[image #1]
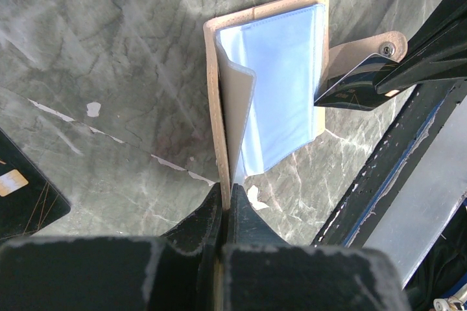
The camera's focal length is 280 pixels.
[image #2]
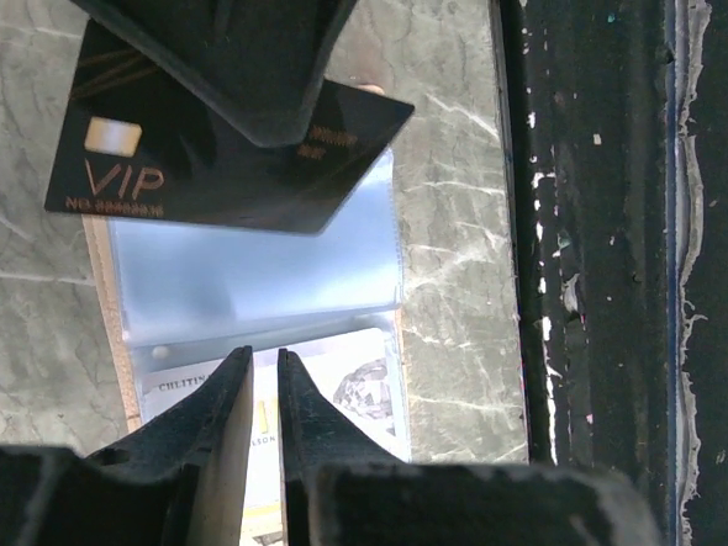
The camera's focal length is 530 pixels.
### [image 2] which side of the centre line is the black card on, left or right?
left

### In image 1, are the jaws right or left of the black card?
right

